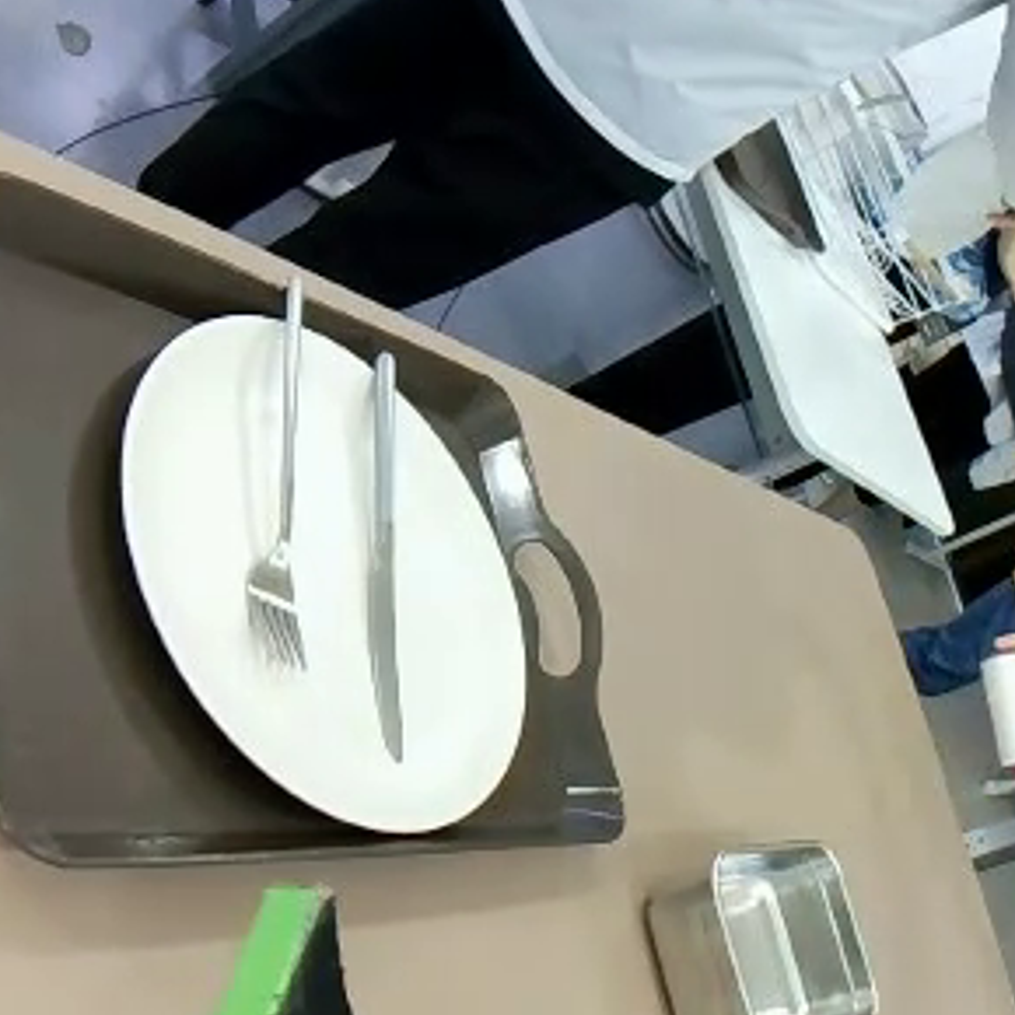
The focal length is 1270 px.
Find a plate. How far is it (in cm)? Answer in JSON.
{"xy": [204, 411], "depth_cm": 52.8}
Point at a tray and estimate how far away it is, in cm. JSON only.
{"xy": [103, 768], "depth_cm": 43.4}
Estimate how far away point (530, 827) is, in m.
0.631
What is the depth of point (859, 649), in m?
1.203
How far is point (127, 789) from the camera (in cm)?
44.1
